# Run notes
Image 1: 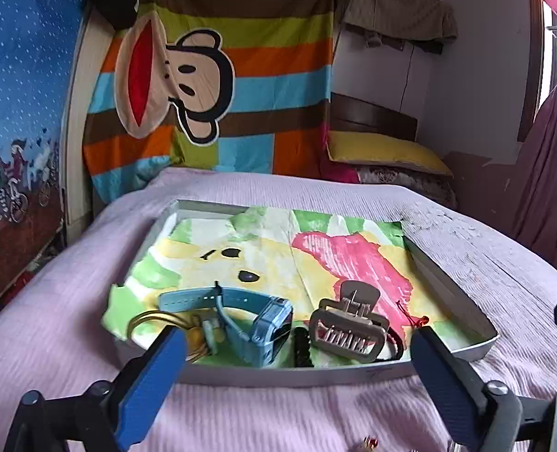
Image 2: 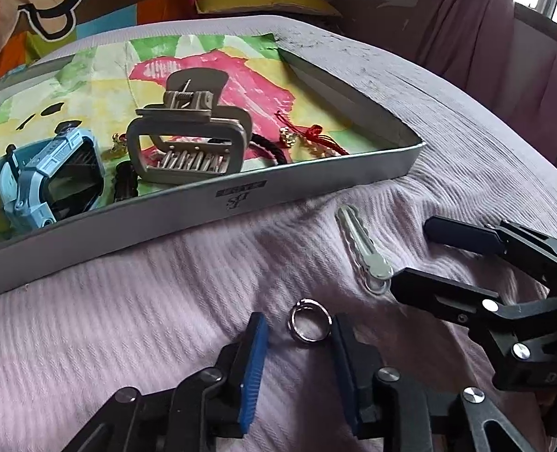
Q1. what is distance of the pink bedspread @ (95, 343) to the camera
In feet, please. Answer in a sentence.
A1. From the look of it, the pink bedspread @ (95, 343) is 0.3 ft from the camera.

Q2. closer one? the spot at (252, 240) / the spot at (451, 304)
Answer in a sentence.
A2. Weighing the spot at (252, 240) against the spot at (451, 304) for camera distance, the nearer is the spot at (451, 304).

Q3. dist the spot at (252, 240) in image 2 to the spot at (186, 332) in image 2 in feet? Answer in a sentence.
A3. The real-world distance between the spot at (252, 240) in image 2 and the spot at (186, 332) in image 2 is approximately 0.2 ft.

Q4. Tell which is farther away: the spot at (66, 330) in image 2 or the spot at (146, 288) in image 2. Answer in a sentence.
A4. Checking the spot at (66, 330) in image 2 against the spot at (146, 288) in image 2, the farther from the camera turns out to be the spot at (146, 288) in image 2.

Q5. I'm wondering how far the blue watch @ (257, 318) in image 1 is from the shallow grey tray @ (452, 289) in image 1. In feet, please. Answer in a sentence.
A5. The real-world distance between the shallow grey tray @ (452, 289) in image 1 and the blue watch @ (257, 318) in image 1 is approximately 0.9 ft.

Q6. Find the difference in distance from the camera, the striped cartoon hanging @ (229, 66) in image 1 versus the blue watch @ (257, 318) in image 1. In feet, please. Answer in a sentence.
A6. Compared with the blue watch @ (257, 318) in image 1, the striped cartoon hanging @ (229, 66) in image 1 is farther from the lens by 4.0 ft.

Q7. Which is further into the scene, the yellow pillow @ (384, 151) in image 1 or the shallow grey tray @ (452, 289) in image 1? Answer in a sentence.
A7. Comparing how far the yellow pillow @ (384, 151) in image 1 and the shallow grey tray @ (452, 289) in image 1 are from the camera, the farther is the yellow pillow.

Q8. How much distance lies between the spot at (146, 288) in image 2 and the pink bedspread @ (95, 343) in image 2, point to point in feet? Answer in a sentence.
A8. A string stretched from the spot at (146, 288) in image 2 to the pink bedspread @ (95, 343) in image 2 would measure 0.1 ft.

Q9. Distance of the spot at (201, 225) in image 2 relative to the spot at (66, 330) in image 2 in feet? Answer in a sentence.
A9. The distance separating the spot at (66, 330) in image 2 and the spot at (201, 225) in image 2 is roughly 0.3 ft.

